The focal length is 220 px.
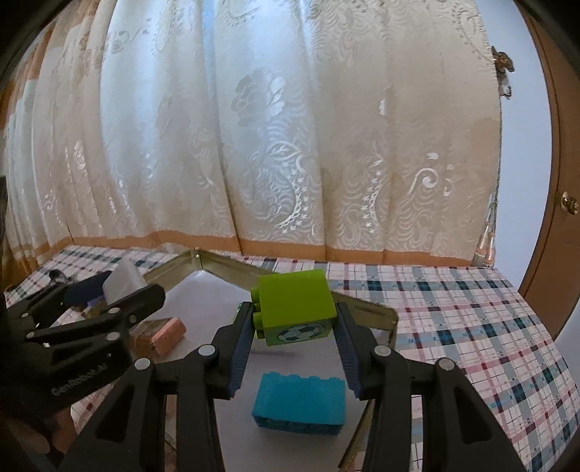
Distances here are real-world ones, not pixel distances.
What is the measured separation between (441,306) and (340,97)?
0.330m

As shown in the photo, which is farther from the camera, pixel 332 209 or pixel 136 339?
pixel 332 209

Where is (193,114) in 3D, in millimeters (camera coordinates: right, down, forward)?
(-147, -201, 263)

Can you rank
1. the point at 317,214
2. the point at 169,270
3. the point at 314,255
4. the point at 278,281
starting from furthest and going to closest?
the point at 314,255 > the point at 317,214 > the point at 169,270 > the point at 278,281

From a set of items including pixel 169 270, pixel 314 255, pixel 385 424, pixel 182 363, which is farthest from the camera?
pixel 314 255

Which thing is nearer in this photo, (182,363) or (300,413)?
(182,363)

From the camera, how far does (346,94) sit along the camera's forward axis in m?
0.250

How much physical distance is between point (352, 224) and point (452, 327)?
0.216 m

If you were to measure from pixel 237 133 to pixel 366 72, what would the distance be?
0.207 m

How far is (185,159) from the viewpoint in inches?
12.13

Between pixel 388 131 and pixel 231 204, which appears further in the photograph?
pixel 231 204

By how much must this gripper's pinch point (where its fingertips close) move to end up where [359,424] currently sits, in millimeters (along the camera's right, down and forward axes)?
(53, 104, 4)

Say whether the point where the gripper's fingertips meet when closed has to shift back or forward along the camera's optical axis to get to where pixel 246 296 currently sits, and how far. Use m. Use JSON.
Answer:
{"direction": "forward", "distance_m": 0.154}

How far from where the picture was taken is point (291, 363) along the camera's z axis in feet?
0.637

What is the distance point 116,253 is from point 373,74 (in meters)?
0.605

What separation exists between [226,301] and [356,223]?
22.3 centimetres

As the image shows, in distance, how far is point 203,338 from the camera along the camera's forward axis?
0.718 ft

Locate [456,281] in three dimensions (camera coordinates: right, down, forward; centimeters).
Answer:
(28.5, 5.5, 30.7)

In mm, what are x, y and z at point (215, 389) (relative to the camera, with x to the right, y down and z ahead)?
(-26, 47, 62)

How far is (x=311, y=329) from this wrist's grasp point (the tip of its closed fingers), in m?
0.020

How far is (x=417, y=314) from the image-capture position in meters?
0.255

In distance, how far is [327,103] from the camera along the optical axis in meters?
0.264

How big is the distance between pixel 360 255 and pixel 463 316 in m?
0.198

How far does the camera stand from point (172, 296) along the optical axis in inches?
10.84

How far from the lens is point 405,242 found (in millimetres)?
338

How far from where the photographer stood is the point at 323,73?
245 millimetres

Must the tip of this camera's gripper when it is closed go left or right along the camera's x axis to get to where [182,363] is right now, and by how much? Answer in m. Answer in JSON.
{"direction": "left", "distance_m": 0.040}
